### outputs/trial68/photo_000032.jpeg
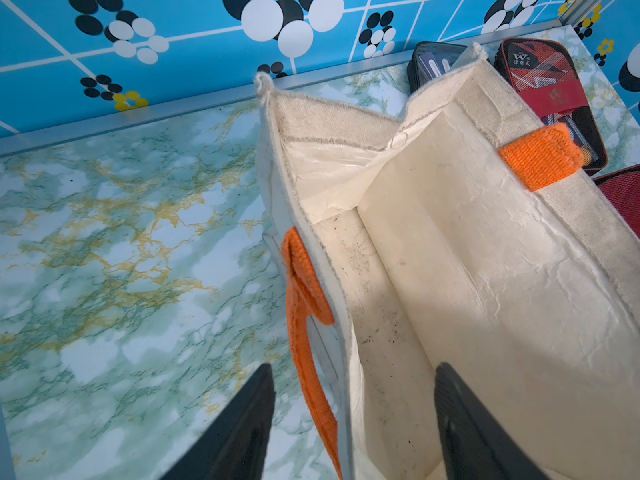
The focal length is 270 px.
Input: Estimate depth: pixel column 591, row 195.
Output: 5.7 inches
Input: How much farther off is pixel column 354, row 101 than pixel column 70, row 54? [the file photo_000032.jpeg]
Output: 5.0 inches
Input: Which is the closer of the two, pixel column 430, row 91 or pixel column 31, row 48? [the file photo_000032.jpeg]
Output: pixel column 430, row 91
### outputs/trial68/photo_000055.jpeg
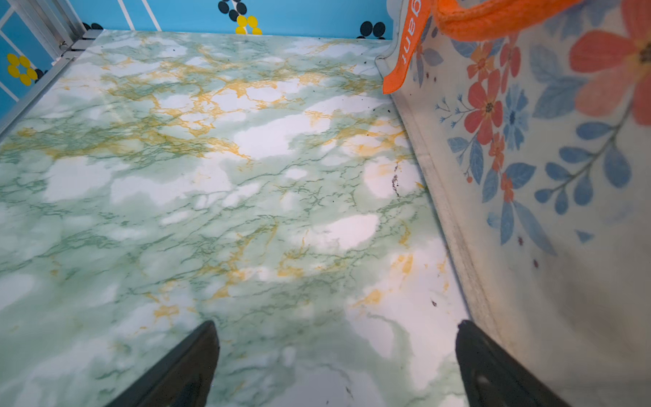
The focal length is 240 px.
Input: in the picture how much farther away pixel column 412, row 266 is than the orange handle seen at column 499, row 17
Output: 2.9 inches
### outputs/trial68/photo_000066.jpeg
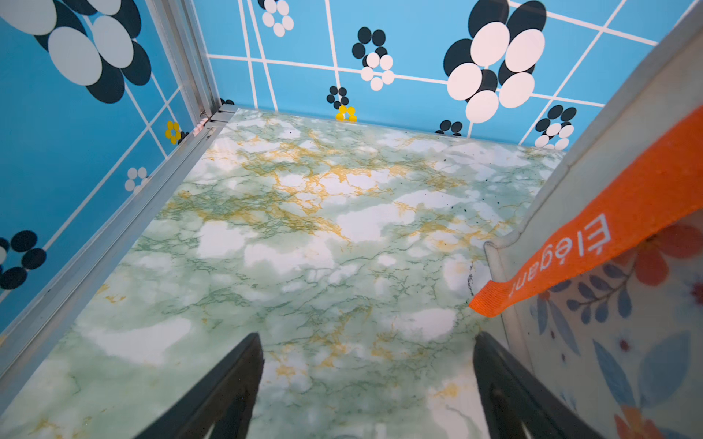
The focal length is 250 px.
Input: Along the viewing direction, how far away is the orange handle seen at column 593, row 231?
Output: 4.8 inches
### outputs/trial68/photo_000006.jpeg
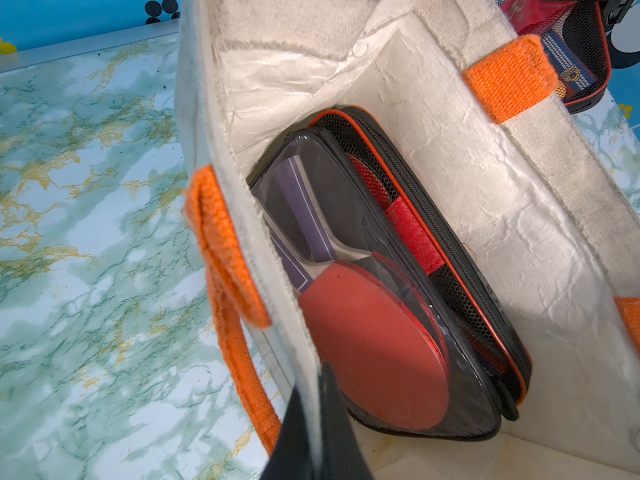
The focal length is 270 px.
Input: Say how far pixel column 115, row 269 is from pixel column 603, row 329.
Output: 16.6 inches
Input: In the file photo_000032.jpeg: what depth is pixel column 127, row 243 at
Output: 13.0 inches
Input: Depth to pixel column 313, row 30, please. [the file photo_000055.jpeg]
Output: 14.7 inches
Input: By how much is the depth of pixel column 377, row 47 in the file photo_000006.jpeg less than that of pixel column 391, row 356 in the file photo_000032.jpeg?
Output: 6.6 inches
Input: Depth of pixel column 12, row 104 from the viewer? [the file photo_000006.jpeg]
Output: 10.7 inches
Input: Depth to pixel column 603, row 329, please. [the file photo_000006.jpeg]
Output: 7.7 inches
